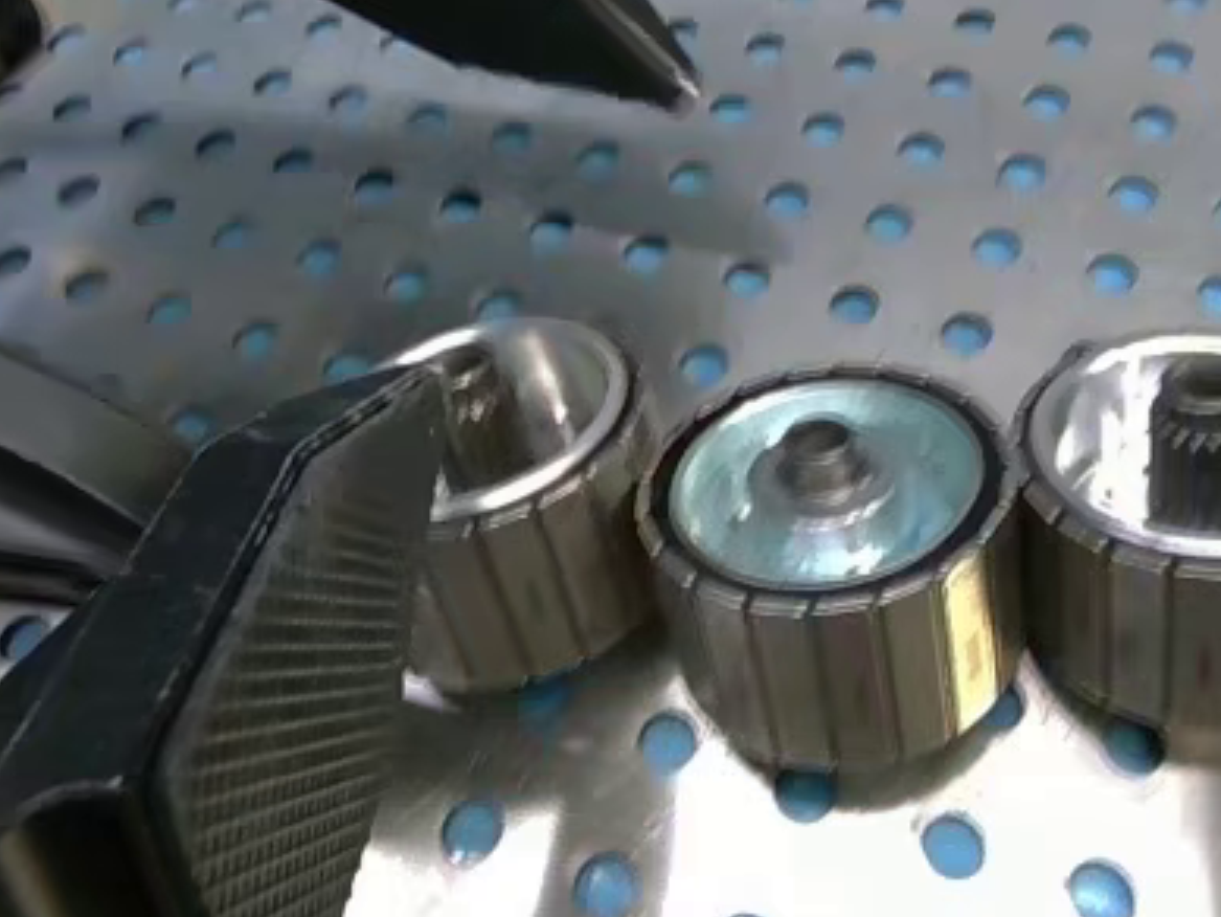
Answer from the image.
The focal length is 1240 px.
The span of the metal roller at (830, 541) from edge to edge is 3.4 cm.
